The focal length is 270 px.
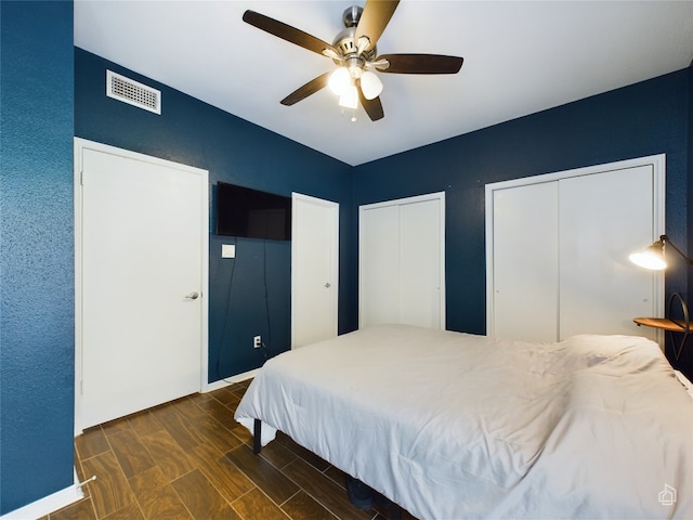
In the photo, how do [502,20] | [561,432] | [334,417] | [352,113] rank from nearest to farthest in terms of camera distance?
[561,432], [334,417], [502,20], [352,113]

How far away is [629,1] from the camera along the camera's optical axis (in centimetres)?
153

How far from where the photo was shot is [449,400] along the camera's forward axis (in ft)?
4.07

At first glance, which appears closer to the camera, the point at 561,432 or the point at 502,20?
the point at 561,432

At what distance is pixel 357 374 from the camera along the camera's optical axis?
1.51 m

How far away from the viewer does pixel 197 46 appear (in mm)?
1880

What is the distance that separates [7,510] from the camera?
1252 millimetres

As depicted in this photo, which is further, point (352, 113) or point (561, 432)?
point (352, 113)

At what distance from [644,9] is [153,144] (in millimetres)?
3394

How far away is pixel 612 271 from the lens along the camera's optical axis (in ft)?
7.65

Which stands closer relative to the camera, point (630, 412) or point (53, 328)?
point (630, 412)

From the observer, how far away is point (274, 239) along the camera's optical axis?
307 cm

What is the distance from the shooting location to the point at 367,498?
4.53 feet

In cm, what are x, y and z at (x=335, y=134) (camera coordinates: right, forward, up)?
(-13, 318, 145)

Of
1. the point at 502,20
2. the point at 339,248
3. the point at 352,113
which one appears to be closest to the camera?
the point at 502,20

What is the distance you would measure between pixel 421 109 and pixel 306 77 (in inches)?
44.0

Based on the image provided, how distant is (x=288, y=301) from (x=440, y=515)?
2.53 meters

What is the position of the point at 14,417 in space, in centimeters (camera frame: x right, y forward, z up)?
(-152, 126, -72)

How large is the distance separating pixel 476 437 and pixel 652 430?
20.1 inches

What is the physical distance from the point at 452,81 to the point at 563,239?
1.73 metres

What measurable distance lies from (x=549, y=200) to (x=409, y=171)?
1.57 m

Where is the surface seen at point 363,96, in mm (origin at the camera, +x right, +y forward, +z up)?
(121, 1987, 1178)

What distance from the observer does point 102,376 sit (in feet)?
6.61
